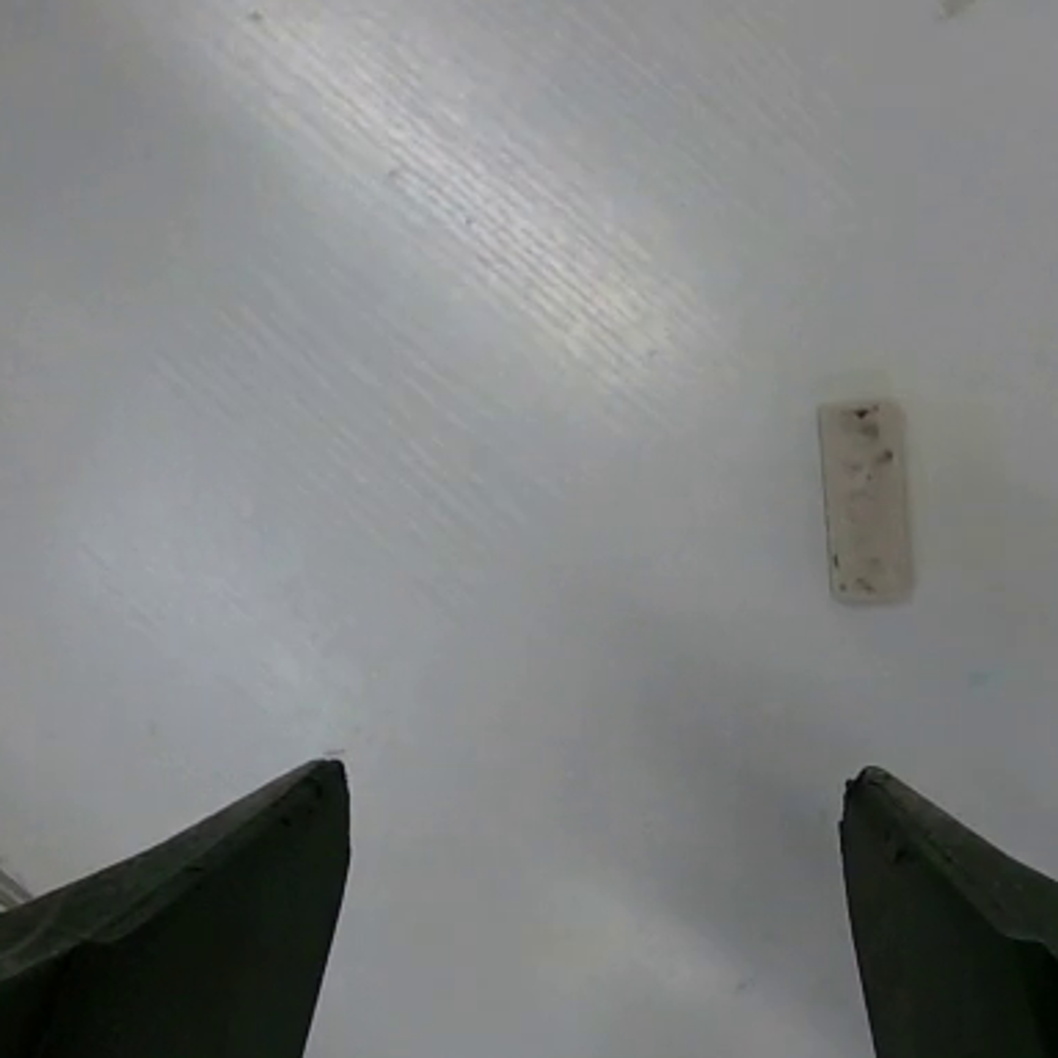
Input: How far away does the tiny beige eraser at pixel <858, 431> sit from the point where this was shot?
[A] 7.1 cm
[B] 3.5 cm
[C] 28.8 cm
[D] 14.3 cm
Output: C
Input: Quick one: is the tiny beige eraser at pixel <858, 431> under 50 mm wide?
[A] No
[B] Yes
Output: B
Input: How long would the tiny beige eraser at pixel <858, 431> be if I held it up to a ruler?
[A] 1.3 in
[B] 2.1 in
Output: B
